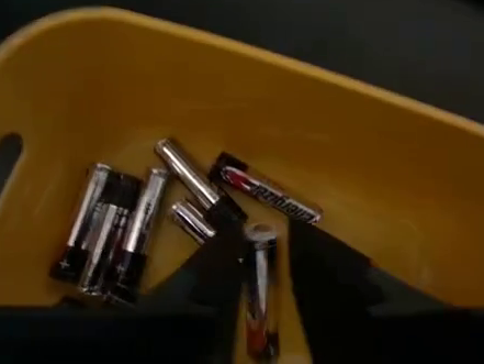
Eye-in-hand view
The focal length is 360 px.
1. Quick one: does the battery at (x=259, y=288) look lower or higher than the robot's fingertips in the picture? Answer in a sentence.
The battery at (x=259, y=288) is lower in the picture.
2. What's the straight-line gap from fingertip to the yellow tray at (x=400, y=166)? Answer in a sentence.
The yellow tray at (x=400, y=166) is located 4.9 cm from the end effector's fingertips.
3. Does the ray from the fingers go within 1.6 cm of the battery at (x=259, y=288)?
nope
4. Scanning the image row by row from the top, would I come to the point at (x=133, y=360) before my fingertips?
Nope.
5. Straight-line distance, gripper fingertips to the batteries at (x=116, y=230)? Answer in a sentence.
The batteries at (x=116, y=230) is located 5.7 cm from the end effector's fingertips.
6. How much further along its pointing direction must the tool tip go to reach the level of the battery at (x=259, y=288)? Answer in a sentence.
To be level with the battery at (x=259, y=288), the gripper must still advance 1.0 cm.
